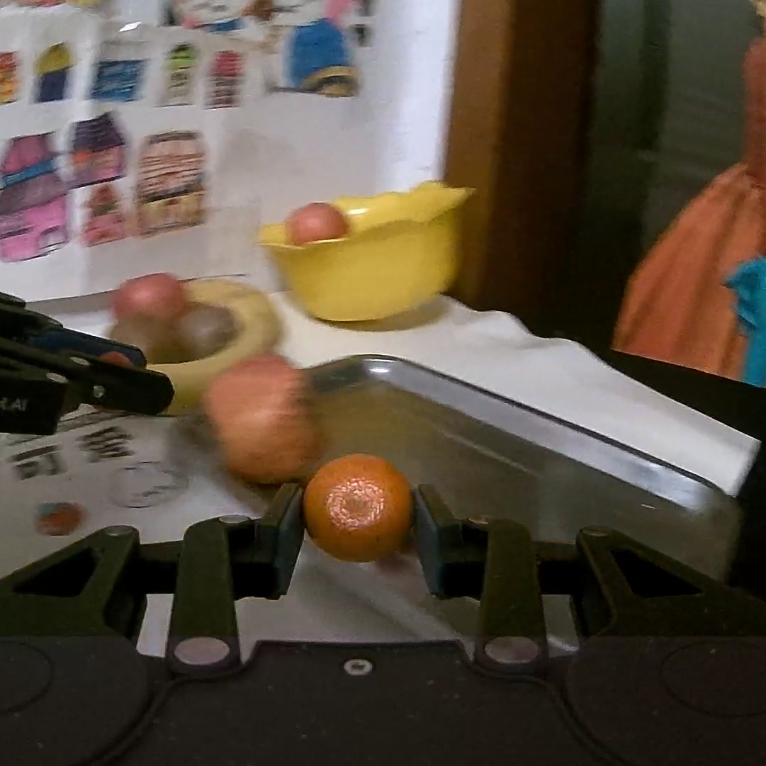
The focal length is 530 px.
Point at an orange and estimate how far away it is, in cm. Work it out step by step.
Position in the image: (358, 508)
Opposite edges: (358, 453), (358, 562)
Span in the image = 562 - 453 = 109 px
Real span ≈ 2.9 cm
Distance from the camera = focal length × real span / span in the image = 530 × 2.9 / 109 = 14.1 cm
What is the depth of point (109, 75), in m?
0.383
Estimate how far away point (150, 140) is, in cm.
43.8
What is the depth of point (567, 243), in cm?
74.4
